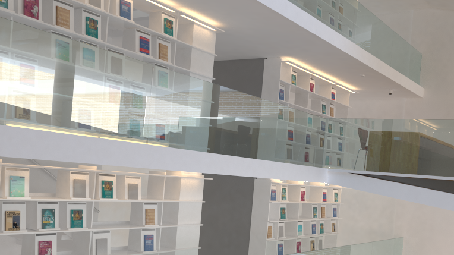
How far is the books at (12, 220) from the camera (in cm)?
510.1
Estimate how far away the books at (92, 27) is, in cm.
567.4
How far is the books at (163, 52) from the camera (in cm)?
659.2
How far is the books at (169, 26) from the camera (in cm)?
662.9
